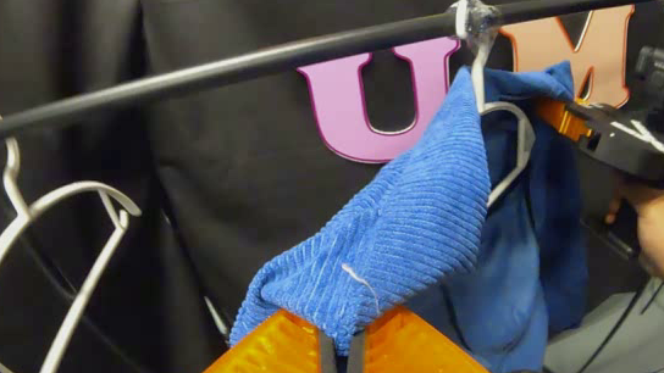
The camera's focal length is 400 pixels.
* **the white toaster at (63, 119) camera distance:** White toaster not visible
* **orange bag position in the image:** No orange bag in view
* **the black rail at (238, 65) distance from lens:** 21.4 cm
